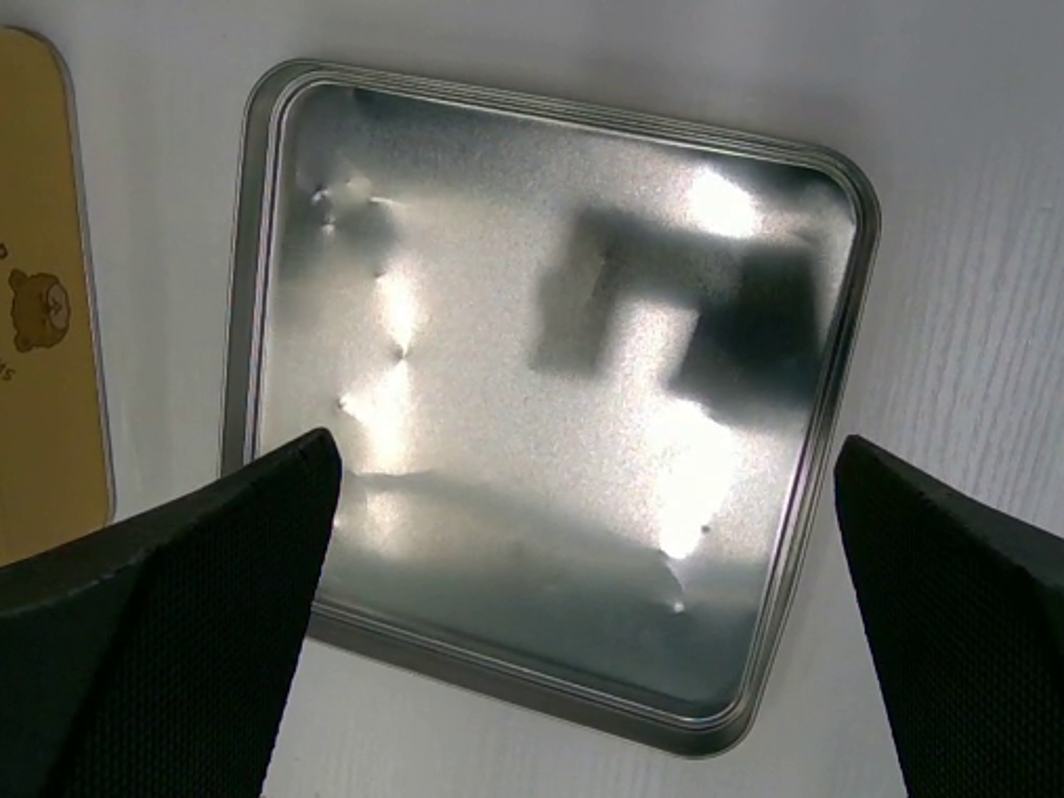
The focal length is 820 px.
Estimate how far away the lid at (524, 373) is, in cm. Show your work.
Real span ≈ 19.2 cm
Opposite edges: (467, 688), (574, 104)
Span in the image = √((574 - 467)² + (688 - 104)²) = 594 px
Distance from the camera = focal length × real span / span in the image = 820 × 19.2 / 594 = 26.5 cm
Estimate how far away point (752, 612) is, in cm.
24.9
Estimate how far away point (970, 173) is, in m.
0.21
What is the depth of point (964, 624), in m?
0.10
